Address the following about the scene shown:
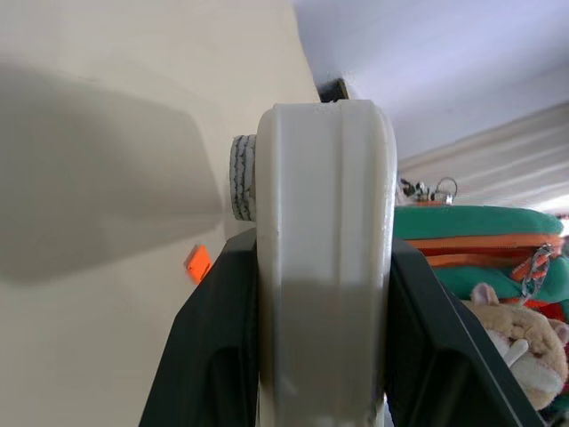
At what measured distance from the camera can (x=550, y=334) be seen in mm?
274

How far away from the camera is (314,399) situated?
0.229ft

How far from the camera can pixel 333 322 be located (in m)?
0.07

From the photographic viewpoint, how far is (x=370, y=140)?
66 millimetres

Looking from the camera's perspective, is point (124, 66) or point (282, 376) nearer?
point (282, 376)

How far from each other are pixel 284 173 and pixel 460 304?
4.1 centimetres

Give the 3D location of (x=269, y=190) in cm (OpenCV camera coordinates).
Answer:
(-0.3, -0.5, 6.7)

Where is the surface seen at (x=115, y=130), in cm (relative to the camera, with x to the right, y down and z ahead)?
(-7.5, -3.8, 15.5)

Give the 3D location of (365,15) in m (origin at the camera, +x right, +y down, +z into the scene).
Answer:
(0.192, -0.473, 0.822)

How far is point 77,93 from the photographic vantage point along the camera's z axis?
14.3cm

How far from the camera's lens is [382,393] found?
0.07 m

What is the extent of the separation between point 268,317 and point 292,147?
3.3 centimetres

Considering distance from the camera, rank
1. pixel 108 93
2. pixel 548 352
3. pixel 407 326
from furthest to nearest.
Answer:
pixel 548 352
pixel 108 93
pixel 407 326

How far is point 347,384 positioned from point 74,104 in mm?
145

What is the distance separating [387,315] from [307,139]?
1.48 inches

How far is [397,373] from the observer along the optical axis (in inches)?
2.55

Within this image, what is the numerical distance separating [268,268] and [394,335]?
0.03 meters

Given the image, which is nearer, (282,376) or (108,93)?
(282,376)

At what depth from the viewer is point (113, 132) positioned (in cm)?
15.4

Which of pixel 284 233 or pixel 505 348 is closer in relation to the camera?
pixel 284 233

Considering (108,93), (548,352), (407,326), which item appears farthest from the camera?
(548,352)

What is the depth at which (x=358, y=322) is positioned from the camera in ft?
0.22
